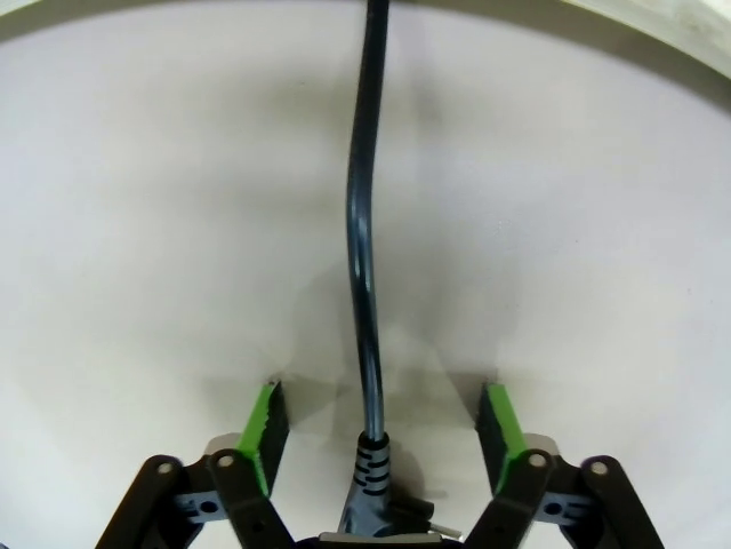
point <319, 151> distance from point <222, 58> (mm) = 46
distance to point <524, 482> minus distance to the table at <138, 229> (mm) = -46
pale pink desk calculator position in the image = Not in frame
